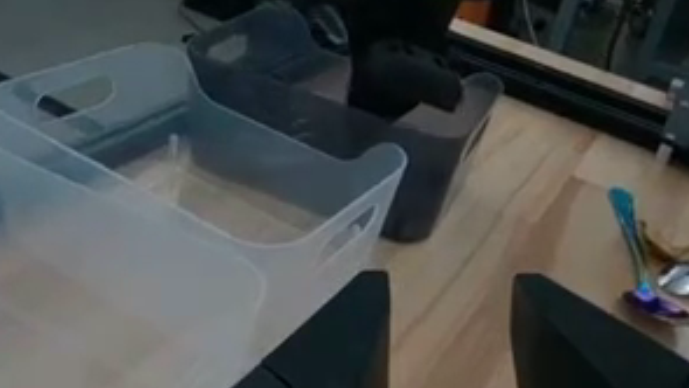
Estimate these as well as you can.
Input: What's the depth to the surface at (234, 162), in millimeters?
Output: 516
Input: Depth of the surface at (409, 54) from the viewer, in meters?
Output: 0.435
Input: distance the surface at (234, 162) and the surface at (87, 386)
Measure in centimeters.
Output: 20.9
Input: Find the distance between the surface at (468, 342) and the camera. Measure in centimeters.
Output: 41.4
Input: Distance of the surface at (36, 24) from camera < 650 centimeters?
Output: yes
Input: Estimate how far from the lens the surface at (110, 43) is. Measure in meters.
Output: 2.793
